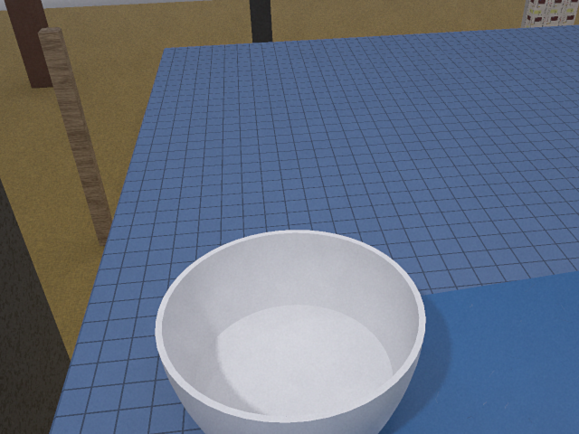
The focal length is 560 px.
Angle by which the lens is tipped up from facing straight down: 56 deg
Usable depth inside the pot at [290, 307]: 1.8 in
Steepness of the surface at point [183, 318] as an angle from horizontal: 80 deg
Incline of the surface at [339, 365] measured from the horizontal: 0 deg
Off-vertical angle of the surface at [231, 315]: 17 deg
